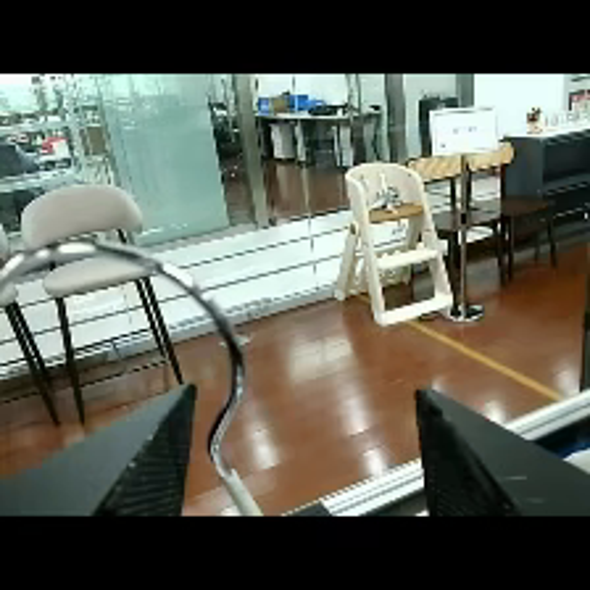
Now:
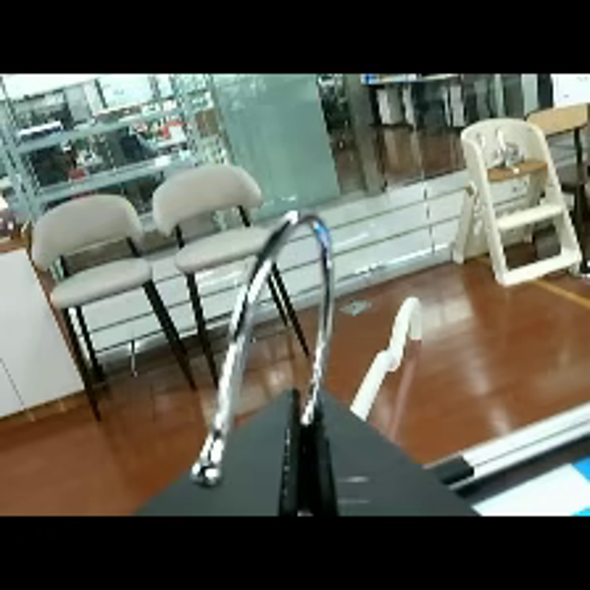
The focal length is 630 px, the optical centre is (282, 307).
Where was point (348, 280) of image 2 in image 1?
[232, 313]
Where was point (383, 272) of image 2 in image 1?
[267, 306]
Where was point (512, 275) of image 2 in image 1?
[389, 315]
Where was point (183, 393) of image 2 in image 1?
[46, 428]
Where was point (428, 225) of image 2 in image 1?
[312, 261]
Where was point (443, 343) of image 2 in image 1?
[321, 380]
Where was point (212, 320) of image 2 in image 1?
[82, 348]
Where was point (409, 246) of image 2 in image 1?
[294, 281]
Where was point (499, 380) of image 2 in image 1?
[372, 420]
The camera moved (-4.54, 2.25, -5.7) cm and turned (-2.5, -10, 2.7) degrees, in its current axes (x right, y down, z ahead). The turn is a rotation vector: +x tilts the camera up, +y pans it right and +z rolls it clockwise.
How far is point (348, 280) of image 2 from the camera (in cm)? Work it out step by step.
In image 1: (232, 313)
Lens distortion: small
Without the rotation = (232, 313) rotated by (2.5, 10, -2.7) degrees = (342, 285)
Parallax in x = 342 - 348 = -6 px, too small to triangulate
Depth ≈ 360.4 cm
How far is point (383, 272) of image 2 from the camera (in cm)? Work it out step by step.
In image 1: (267, 306)
Lens distortion: small
Without the rotation = (267, 306) rotated by (2.5, 10, -2.7) degrees = (377, 276)
Parallax in x = 377 - 383 = -6 px, too small to triangulate
Depth ≈ 362.7 cm
